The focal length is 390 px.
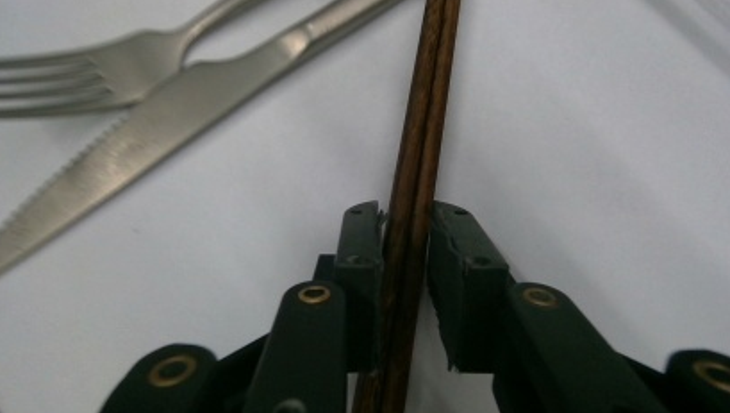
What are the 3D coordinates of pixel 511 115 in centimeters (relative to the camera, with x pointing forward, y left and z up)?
(12.4, -4.7, 2.9)

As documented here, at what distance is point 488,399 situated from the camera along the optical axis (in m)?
0.103

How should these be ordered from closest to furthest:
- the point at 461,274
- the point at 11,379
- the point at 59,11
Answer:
the point at 461,274 < the point at 11,379 < the point at 59,11

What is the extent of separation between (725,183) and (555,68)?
63 millimetres

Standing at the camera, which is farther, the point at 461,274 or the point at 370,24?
the point at 370,24

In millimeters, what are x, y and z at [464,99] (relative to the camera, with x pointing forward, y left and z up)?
(125, -32, 35)

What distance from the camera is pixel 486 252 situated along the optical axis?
7.4cm

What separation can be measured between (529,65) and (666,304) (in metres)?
0.084

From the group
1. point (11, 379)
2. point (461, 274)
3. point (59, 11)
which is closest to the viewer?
point (461, 274)

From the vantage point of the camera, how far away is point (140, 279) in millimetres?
108

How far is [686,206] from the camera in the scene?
0.119 metres

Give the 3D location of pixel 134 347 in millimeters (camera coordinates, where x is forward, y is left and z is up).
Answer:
(103, 62, -38)

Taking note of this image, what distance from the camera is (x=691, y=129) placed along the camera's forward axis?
0.125 meters

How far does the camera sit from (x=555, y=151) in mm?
121

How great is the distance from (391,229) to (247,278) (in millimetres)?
45

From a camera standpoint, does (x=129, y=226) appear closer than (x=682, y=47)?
Yes

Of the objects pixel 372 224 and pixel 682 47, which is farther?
pixel 682 47

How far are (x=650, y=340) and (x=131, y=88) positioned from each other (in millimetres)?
170

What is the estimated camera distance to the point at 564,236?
115mm

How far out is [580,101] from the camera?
0.126 metres

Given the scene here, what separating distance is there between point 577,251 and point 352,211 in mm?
69

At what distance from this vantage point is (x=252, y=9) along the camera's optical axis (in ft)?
0.427

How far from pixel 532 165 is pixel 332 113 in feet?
0.211
